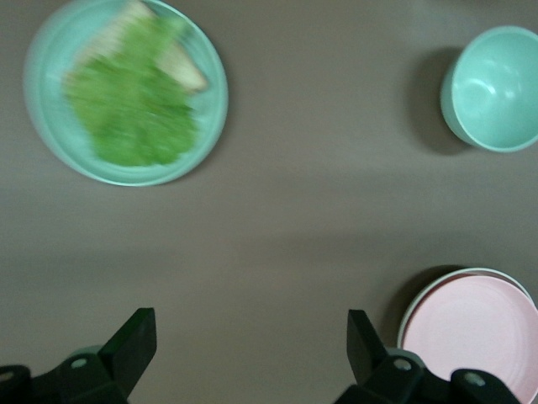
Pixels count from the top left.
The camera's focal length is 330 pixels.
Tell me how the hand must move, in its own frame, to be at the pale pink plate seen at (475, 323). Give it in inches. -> You'd move 11in to the right, 5in down and 10in forward.
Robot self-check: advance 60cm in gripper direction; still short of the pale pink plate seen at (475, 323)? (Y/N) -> N
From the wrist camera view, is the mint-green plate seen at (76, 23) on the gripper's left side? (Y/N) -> Y
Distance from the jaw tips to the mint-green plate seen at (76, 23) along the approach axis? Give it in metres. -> 0.20m ahead.
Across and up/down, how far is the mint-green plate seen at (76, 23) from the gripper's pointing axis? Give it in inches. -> It's 8in to the left and 9in up.
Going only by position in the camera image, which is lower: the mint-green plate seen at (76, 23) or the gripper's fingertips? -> In the camera image, the gripper's fingertips appear lower than the mint-green plate seen at (76, 23).
